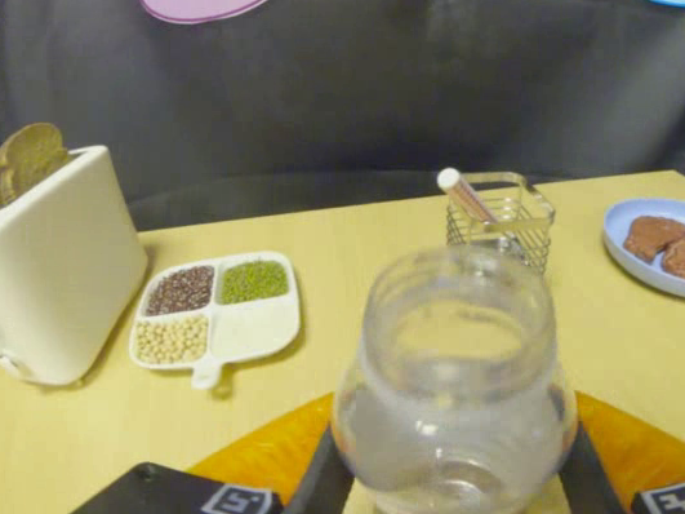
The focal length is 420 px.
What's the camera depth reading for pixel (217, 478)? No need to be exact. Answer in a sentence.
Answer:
The depth is 0.09 m.
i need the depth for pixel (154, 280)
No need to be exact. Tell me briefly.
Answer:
Approximately 0.41 m.
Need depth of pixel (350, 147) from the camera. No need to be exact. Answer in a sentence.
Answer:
I'd say 0.62 m.
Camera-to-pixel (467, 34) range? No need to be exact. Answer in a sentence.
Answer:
Its depth is about 0.52 m.
